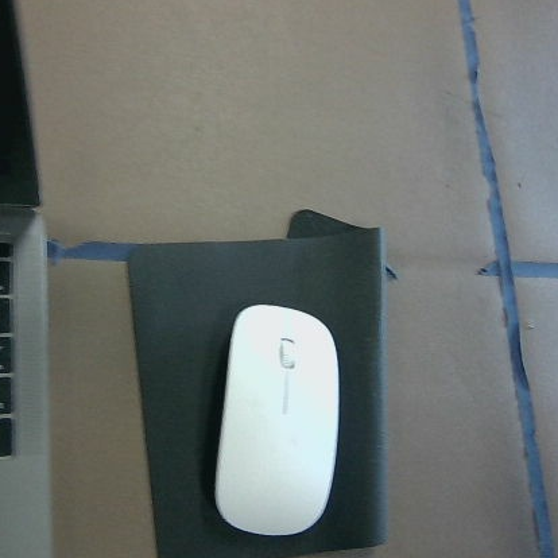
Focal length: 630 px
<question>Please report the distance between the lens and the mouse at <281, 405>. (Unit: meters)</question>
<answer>approximately 0.308 meters</answer>
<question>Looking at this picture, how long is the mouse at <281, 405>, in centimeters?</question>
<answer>approximately 11.2 centimeters</answer>
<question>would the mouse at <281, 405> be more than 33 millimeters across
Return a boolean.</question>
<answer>true</answer>
